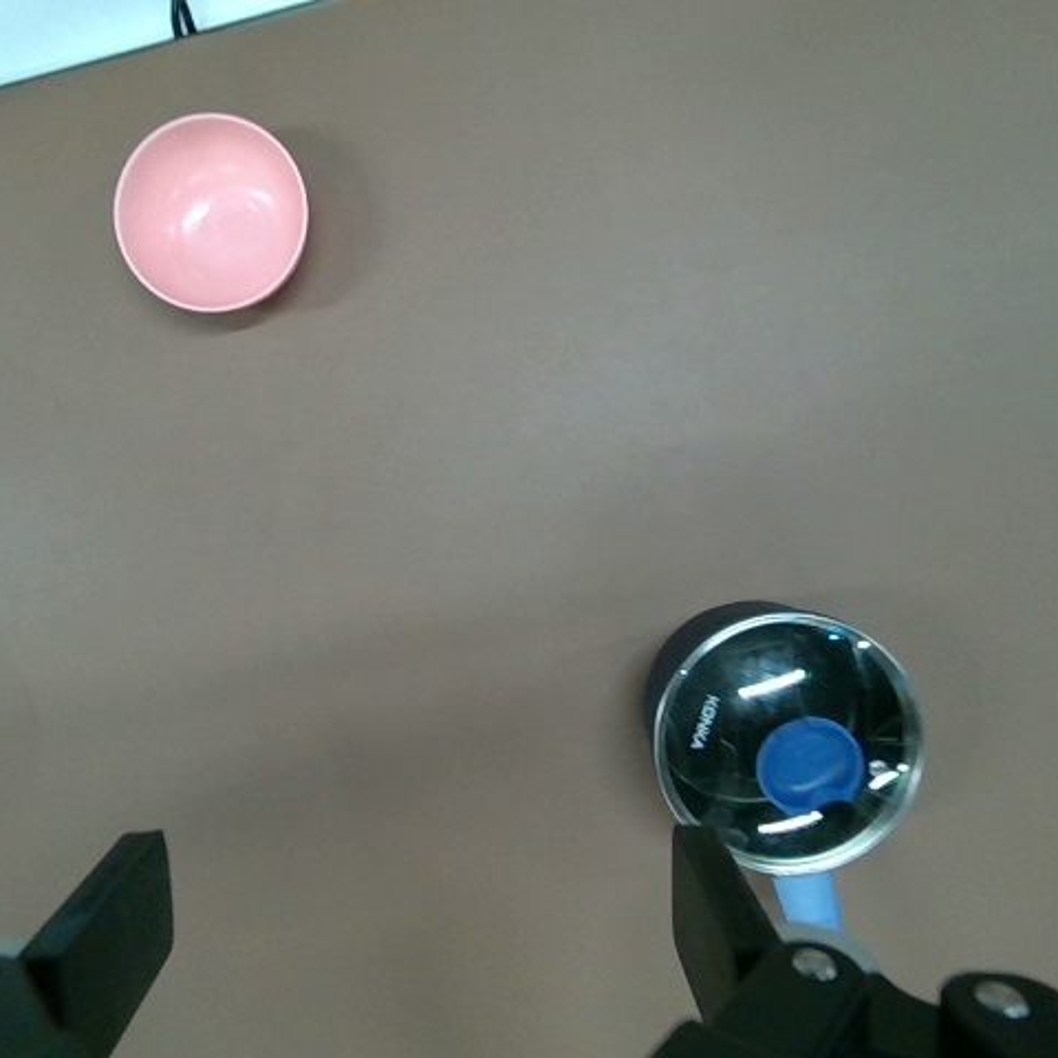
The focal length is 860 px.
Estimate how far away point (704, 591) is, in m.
0.632
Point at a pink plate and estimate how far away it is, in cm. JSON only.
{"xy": [212, 197], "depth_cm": 62.7}
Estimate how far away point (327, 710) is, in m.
0.653
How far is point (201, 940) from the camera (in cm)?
66.6
